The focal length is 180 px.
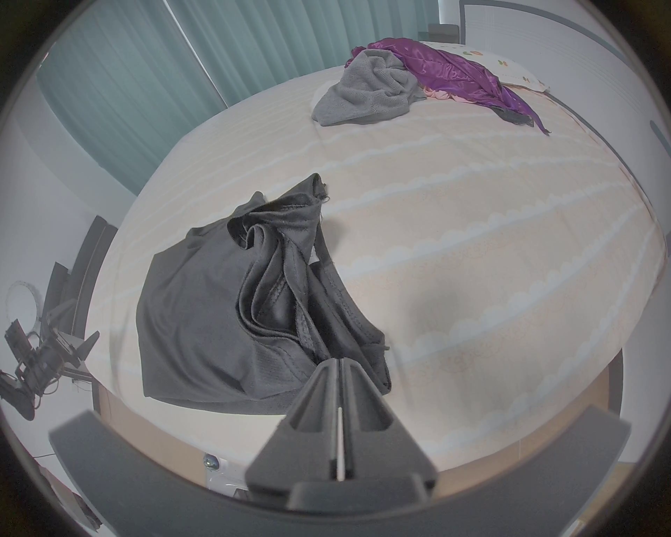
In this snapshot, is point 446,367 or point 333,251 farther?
point 333,251

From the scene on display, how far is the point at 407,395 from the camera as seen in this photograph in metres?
0.105

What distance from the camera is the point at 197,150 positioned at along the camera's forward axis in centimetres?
47.2

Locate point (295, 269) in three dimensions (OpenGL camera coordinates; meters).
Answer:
(-0.029, -0.001, -0.133)

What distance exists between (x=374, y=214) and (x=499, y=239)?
0.125 metres

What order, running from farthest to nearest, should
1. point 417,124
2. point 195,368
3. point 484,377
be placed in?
point 417,124 → point 195,368 → point 484,377

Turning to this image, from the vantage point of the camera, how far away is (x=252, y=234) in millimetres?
155

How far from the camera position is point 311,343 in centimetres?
11.4

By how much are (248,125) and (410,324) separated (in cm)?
63.1

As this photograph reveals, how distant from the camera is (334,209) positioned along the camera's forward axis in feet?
0.622

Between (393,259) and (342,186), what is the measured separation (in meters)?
0.109

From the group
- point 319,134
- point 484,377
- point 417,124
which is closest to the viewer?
point 484,377

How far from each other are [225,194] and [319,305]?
0.876 feet

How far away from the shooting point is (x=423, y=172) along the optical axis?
0.185 metres

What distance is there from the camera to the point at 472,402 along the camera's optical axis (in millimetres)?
90

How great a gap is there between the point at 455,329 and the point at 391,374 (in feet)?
0.191

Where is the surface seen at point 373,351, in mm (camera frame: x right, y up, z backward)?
(27, -58, -120)

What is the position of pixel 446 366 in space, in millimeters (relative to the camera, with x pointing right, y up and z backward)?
(79, -70, -107)

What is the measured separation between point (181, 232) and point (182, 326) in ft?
0.663

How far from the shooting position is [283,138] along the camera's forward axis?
299mm

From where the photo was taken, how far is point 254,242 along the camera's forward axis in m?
0.156

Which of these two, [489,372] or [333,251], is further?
[333,251]

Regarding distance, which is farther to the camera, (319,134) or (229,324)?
(319,134)
